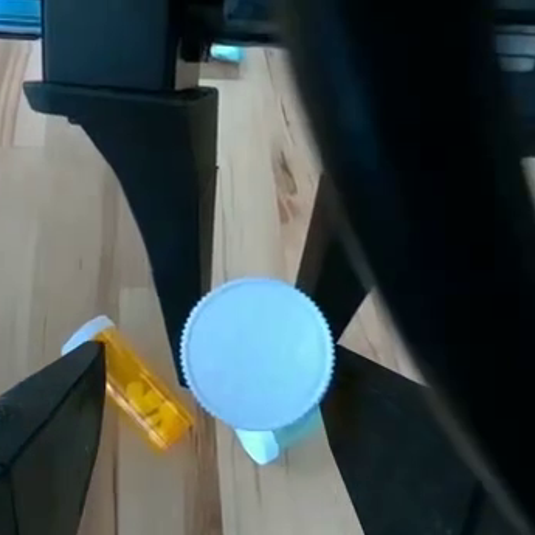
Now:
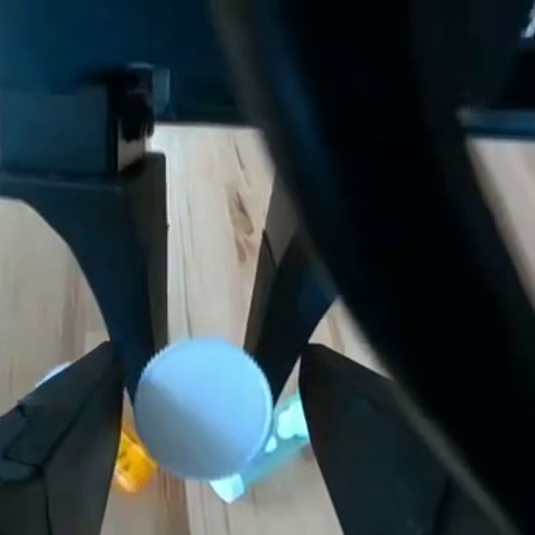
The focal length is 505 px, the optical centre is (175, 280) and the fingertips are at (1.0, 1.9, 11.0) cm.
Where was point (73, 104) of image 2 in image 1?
[130, 9]
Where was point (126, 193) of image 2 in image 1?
[185, 108]
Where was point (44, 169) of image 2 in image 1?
[94, 85]
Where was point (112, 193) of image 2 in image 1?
[170, 106]
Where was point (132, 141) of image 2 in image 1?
[190, 63]
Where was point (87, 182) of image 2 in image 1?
[143, 94]
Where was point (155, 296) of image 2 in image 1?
[205, 235]
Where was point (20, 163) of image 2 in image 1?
[69, 76]
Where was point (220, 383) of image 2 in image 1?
[273, 330]
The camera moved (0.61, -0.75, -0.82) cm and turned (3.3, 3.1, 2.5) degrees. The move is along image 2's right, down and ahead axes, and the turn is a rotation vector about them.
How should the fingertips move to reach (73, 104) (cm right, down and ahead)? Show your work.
Same point in image 1: (130, 9)
Lens distortion: small
Without the rotation = (130, 9) rotated by (-3.3, -3.1, -2.5) degrees = (93, 46)
Shift in y = 46 − 104 = -58 px
Pixels from centre = 46 − 280 = -234 px
Depth = (focal length × move down − pixels from centre × move ahead) ÷ shift = (505 × (-0.75) − (-234) × (-0.82)) ÷ (-58) = (-378.75 − 191.88) ÷ (-58) = -570.63 ÷ (-58) = 9.8 cm
Right of the camera = (x − centre x) × depth ÷ focal length = (73 − 175) × 9.8 ÷ 505 = -2.0 cm
Down from the camera = (y − centre y) × depth ÷ focal length = (104 − 280) × 9.8 ÷ 505 = -3.4 cm
From the fingertips = (right, down, depth) − fingertips = (-2.0, -3.4, 9.8) − (1.0, 1.9, 11.0) = (-3.0, -5.3, -1.2) cm
Between the fingers? no
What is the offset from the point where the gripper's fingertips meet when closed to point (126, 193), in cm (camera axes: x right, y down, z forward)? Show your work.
Same point in image 1: (185, 108)
Lens distortion: small
Without the rotation = (185, 108) rotated by (-3.3, -3.1, -2.5) degrees = (151, 140)
Shift in y = 140 − 193 = -53 px
Pixels from centre = 140 − 280 = -140 px
Depth = (focal length × move down − pixels from centre × move ahead) ÷ shift = (505 × (-0.75) − (-140) × (-0.82)) ÷ (-53) = (-378.75 − 114.8) ÷ (-53) = -493.55 ÷ (-53) = 9.3 cm
Right of the camera = (x − centre x) × depth ÷ focal length = (126 − 175) × 9.3 ÷ 505 = -0.9 cm
Down from the camera = (y − centre y) × depth ÷ focal length = (193 − 280) × 9.3 ÷ 505 = -1.6 cm
From the fingertips = (right, down, depth) − fingertips = (-0.9, -1.6, 9.3) − (1.0, 1.9, 11.0) = (-1.9, -3.5, -1.7) cm
Between the fingers? no
